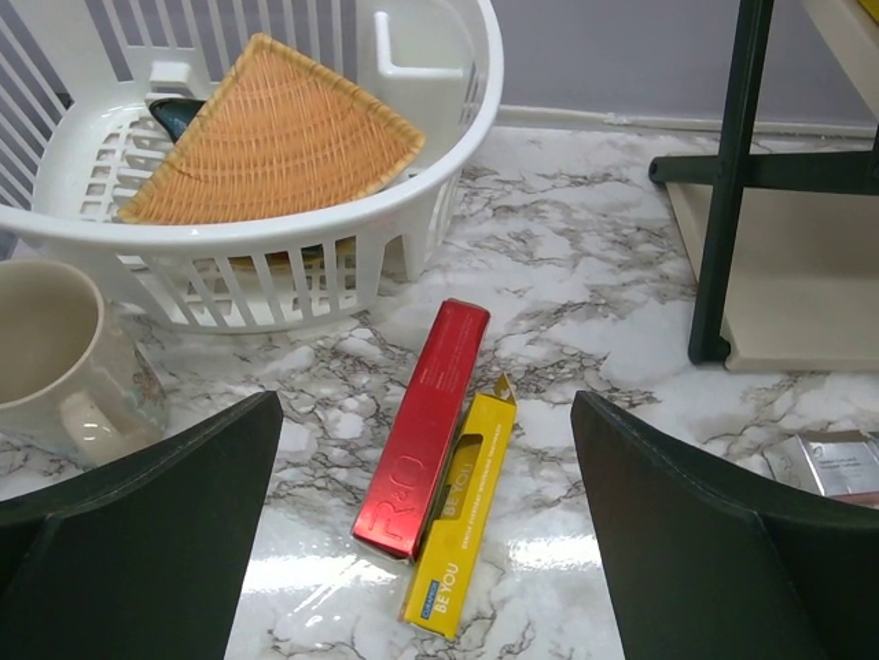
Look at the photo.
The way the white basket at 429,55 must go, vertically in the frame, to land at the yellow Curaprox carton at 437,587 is down.
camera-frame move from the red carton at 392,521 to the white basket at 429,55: 0.8 inches right, 14.8 inches up and 6.1 inches forward
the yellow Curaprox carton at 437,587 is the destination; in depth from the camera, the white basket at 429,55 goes closer
